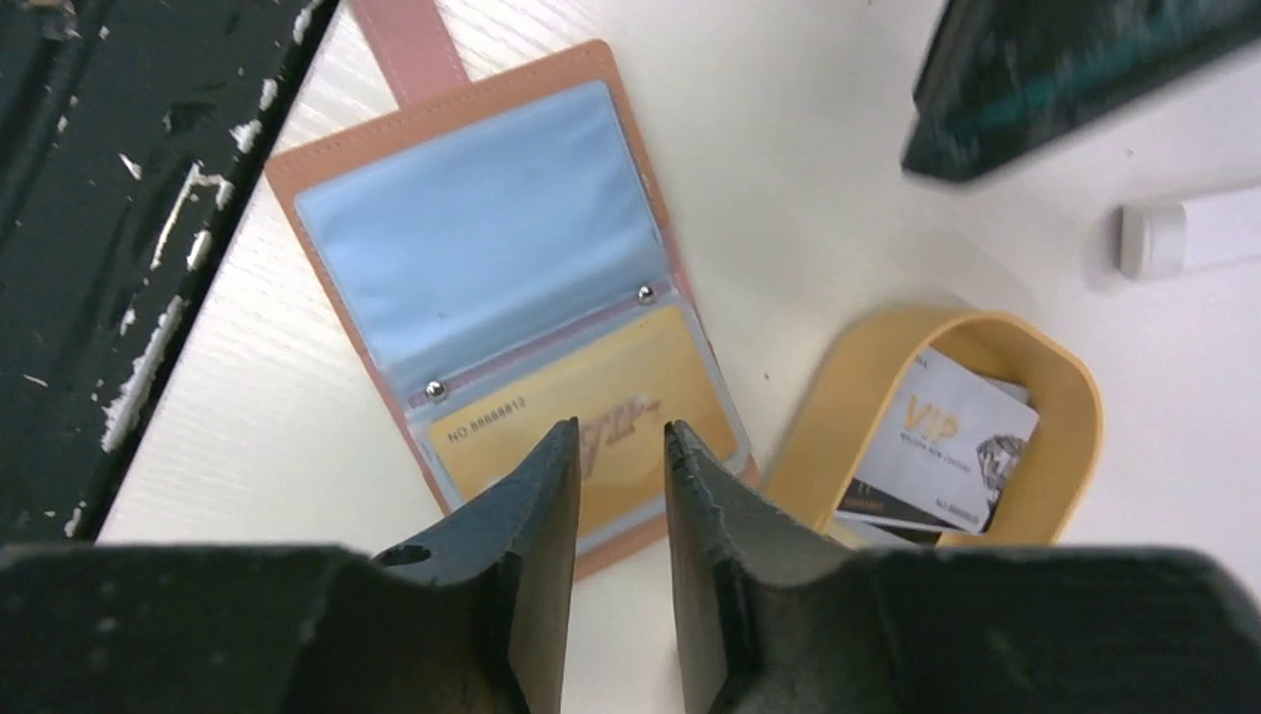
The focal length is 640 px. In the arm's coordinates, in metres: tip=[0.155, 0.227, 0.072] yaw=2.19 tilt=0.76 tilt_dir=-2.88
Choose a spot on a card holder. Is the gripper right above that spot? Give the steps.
Card holder: at (475, 208)
Going straight down, the gripper lands at: (565, 379)
Offset right in the picture ≈ -0.025 m
Offset up in the picture ≈ 0.052 m
Picture right, in the arm's axes = (cos(yaw), sin(yaw)) = (cos(2.19), sin(2.19)) = (-0.580, 0.814)
Picture up, in the arm's axes = (-sin(yaw), cos(yaw)) = (-0.814, -0.580)
Move = offset right * picture right + offset up * picture up = -0.025 * (-0.580, 0.814) + 0.052 * (-0.814, -0.580) = (-0.028, -0.051) m
New position = tip + move = (0.155, 0.227) + (-0.028, -0.051) = (0.127, 0.176) m
Distance to move = sqrt((-0.028)^2 + (-0.051)^2) = 0.058 m
Lined up (within 0.02 m)? 0.058 >= 0.02, so no
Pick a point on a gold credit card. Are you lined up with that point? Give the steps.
Gold credit card: at (628, 383)
Going straight down, the gripper lands at: (565, 379)
Offset right in the picture ≈ 0.020 m
Offset up in the picture ≈ -0.002 m
Picture right, in the arm's axes = (cos(yaw), sin(yaw)) = (cos(2.19), sin(2.19)) = (-0.580, 0.814)
Picture up, in the arm's axes = (-sin(yaw), cos(yaw)) = (-0.814, -0.580)
Move = offset right * picture right + offset up * picture up = 0.020 * (-0.580, 0.814) + (-0.002) * (-0.814, -0.580) = (-0.010, 0.017) m
New position = tip + move = (0.155, 0.227) + (-0.010, 0.017) = (0.145, 0.244) m
Distance to move = sqrt((-0.010)^2 + 0.017^2) = 0.01972 m
Lined up (within 0.02 m)? 0.01972 < 0.02, so yes
